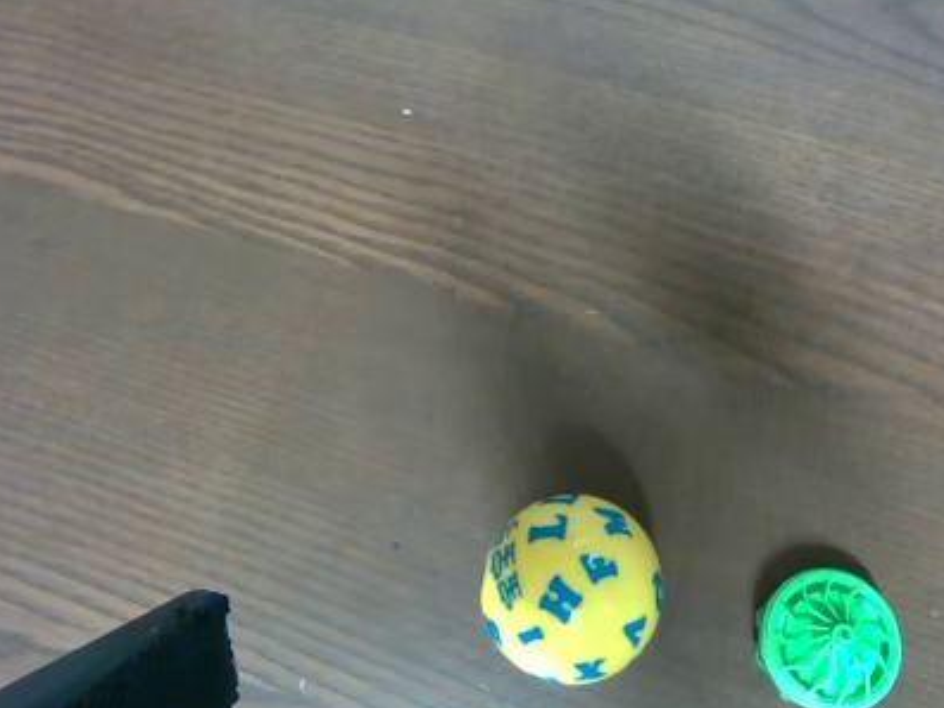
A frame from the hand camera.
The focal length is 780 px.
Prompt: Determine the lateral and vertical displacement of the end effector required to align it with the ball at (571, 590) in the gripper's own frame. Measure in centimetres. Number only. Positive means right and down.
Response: -0.6, 10.5

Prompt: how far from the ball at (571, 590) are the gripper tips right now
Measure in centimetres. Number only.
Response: 16.1

